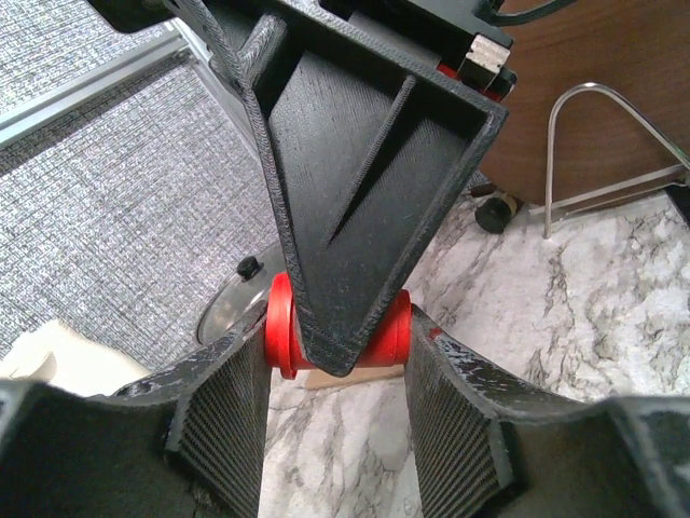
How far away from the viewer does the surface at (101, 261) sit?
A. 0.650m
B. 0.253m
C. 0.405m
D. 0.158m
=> A. 0.650m
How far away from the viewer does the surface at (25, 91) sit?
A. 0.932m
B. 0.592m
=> B. 0.592m
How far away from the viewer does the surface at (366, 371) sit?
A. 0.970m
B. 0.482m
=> B. 0.482m
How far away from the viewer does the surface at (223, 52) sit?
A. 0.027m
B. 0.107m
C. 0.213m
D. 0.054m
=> B. 0.107m
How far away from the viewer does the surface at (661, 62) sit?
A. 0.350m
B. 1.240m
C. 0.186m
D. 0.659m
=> A. 0.350m
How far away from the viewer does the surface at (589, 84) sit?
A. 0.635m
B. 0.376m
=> B. 0.376m
